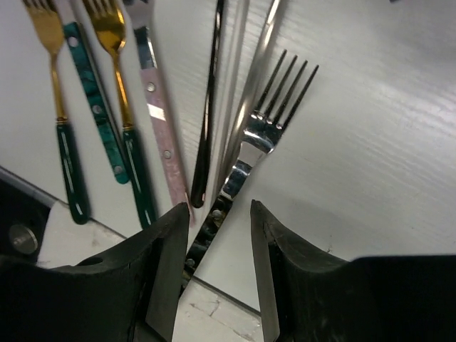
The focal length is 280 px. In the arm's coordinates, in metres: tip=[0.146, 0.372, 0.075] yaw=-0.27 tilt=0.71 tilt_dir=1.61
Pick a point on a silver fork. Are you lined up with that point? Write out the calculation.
Silver fork: pixel (260, 132)
Where the gripper would land if lowered straight down: (237, 189)
Offset right in the image ≈ 0.015 m
Offset up in the image ≈ 0.037 m
Image right, in the arm's axes = (cos(yaw), sin(yaw)) = (cos(-0.27), sin(-0.27)) = (0.964, -0.267)
Image up, in the arm's axes = (-sin(yaw), cos(yaw)) = (0.267, 0.964)
Move = offset right × image right + offset up × image up = 0.015 × (0.964, -0.267) + 0.037 × (0.267, 0.964) = (0.024, 0.032) m
New position = tip + move = (0.146, 0.372) + (0.024, 0.032) = (0.170, 0.404) m
Distance to move = √(0.024² + 0.032²) = 0.040 m
Lined up (within 0.02 m)? 0.040 ≥ 0.02, so no
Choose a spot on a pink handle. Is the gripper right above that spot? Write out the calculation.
Pink handle: pixel (161, 121)
Where the gripper would land if lowered straight down: (237, 189)
Offset right in the image ≈ -0.053 m
Offset up in the image ≈ 0.045 m
Image right, in the arm's axes = (cos(yaw), sin(yaw)) = (cos(-0.27), sin(-0.27)) = (0.964, -0.267)
Image up, in the arm's axes = (-sin(yaw), cos(yaw)) = (0.267, 0.964)
Move = offset right × image right + offset up × image up = -0.053 × (0.964, -0.267) + 0.045 × (0.267, 0.964) = (-0.039, 0.058) m
New position = tip + move = (0.146, 0.372) + (-0.039, 0.058) = (0.107, 0.430) m
Distance to move = √((-0.039)² + 0.058²) = 0.070 m
Lined up (within 0.02 m)? 0.070 ≥ 0.02, so no
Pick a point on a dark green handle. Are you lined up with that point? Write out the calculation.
Dark green handle: pixel (65, 142)
Where the gripper would land if lowered straight down: (237, 189)
Offset right in the image ≈ -0.135 m
Offset up in the image ≈ 0.030 m
Image right, in the arm's axes = (cos(yaw), sin(yaw)) = (cos(-0.27), sin(-0.27)) = (0.964, -0.267)
Image up, in the arm's axes = (-sin(yaw), cos(yaw)) = (0.267, 0.964)
Move = offset right × image right + offset up × image up = -0.135 × (0.964, -0.267) + 0.030 × (0.267, 0.964) = (-0.122, 0.065) m
New position = tip + move = (0.146, 0.372) + (-0.122, 0.065) = (0.024, 0.437) m
Distance to move = √((-0.122)² + 0.065²) = 0.138 m
Lined up (within 0.02 m)? 0.138 ≥ 0.02, so no
